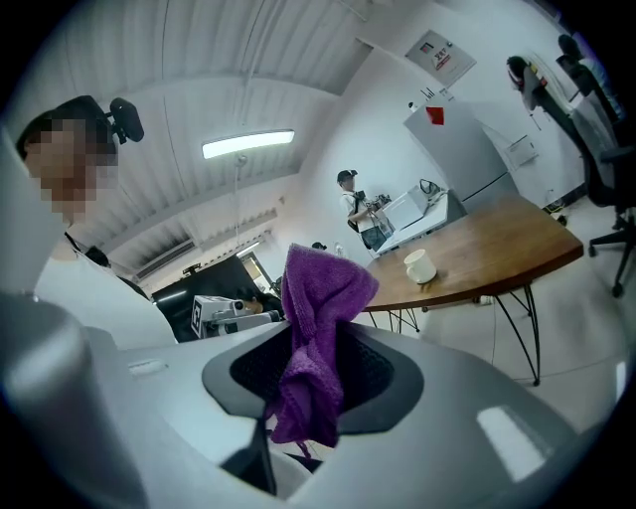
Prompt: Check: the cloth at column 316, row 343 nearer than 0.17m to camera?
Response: yep

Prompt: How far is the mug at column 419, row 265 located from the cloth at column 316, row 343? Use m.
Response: Best guess: 0.50m.

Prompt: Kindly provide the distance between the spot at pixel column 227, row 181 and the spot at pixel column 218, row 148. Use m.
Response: I'd say 1.25m.

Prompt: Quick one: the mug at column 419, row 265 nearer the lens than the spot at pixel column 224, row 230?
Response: yep

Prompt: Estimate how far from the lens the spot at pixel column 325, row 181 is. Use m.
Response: I'd estimate 2.89m.

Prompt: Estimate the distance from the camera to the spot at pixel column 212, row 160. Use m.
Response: About 1.81m.

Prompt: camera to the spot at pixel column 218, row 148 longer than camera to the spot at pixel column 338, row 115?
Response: nope

